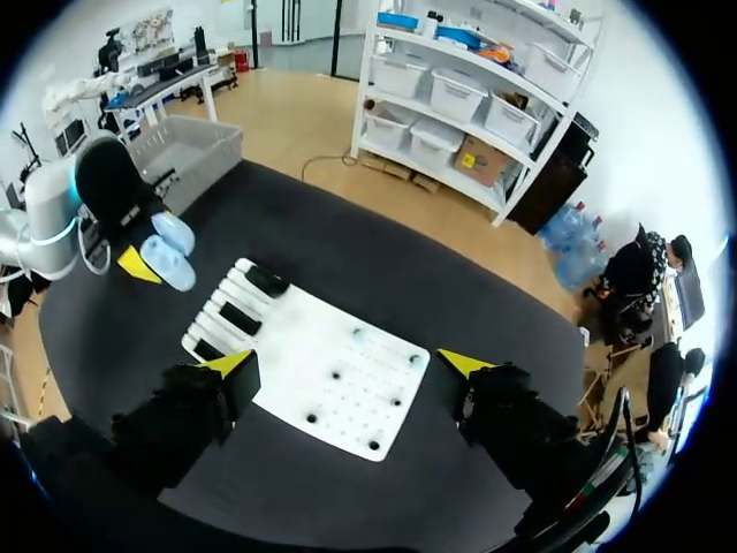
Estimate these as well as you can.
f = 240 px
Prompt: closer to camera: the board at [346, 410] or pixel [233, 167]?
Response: the board at [346, 410]

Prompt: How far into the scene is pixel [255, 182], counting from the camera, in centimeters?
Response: 42.2 cm

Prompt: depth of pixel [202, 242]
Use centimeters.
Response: 34.5 cm

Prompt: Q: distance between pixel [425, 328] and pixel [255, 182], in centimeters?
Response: 39.5 cm

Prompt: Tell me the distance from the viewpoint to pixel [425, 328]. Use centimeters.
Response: 32.0 cm

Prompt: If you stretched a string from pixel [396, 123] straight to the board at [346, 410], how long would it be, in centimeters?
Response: 153.3 cm

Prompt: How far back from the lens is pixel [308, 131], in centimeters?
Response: 183.6 cm

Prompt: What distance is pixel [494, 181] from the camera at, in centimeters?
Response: 139.3 cm

